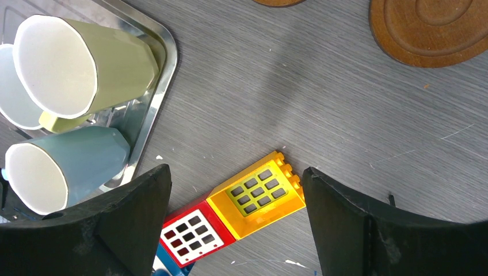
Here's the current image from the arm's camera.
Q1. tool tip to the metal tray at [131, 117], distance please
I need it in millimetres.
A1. Around 240 mm to the metal tray at [131, 117].

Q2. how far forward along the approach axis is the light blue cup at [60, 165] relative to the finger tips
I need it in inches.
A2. About 2.2 in along the axis.

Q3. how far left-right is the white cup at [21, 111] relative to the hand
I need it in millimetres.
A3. About 247 mm to the left, I think.

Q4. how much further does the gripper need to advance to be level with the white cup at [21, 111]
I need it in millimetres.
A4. 124 mm ahead.

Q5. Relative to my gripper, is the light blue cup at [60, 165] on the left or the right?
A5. Left, I think.

